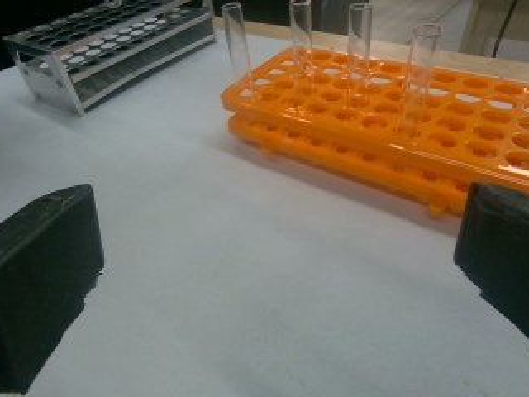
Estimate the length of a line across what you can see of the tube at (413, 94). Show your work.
Actual span ≈ 6.8 cm
Opposite edges: (405, 134), (429, 23)
Span in pixels = √((429 - 405)² + (134 - 23)²) = 114 px
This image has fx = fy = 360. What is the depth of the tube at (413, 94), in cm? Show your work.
Distance = focal length · actual span / span in pixels = 360 · 6.8 / 114 = 21.5 cm
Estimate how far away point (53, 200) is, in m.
0.07
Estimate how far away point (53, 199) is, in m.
0.08
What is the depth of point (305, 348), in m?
0.19
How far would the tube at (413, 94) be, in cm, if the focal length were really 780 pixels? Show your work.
Distance = focal length · actual span / span in pixels = 780 · 6.8 / 114 = 46.5 cm
